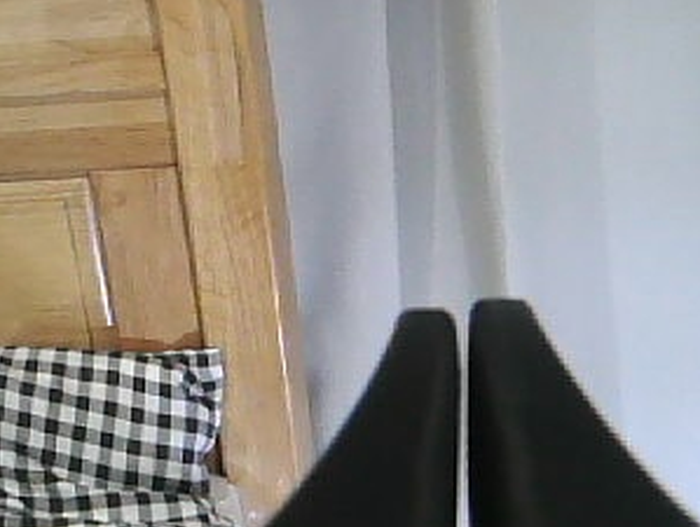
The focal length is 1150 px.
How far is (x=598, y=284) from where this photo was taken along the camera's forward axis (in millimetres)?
952

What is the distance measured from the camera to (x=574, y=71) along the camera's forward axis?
0.89 metres

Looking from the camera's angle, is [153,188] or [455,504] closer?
[455,504]

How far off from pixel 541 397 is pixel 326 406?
923mm

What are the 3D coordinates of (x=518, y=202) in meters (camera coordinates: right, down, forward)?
(0.130, -0.046, 0.891)

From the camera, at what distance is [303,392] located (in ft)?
3.09

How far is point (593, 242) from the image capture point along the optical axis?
0.94 meters

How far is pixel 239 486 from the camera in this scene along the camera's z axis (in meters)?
0.94

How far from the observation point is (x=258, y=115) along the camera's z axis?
82.4 cm

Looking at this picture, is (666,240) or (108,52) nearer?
(108,52)

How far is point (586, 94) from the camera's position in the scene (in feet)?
2.96

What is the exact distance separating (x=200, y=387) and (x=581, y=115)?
359 millimetres

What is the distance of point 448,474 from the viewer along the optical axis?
3.54 inches

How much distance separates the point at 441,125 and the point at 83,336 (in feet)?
1.04

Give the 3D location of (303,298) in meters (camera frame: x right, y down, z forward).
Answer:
(-0.038, 0.029, 0.989)

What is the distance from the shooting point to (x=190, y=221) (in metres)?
0.86

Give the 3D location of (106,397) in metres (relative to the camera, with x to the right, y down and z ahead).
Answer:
(-0.174, 0.094, 0.888)

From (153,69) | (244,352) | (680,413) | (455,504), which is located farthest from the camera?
(680,413)

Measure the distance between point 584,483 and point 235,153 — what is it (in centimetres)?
75.6

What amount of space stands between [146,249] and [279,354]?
127 mm

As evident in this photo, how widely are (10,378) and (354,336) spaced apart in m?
0.27

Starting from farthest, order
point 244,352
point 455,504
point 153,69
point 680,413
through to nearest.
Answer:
point 680,413 > point 244,352 > point 153,69 > point 455,504

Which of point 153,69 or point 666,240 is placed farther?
point 666,240
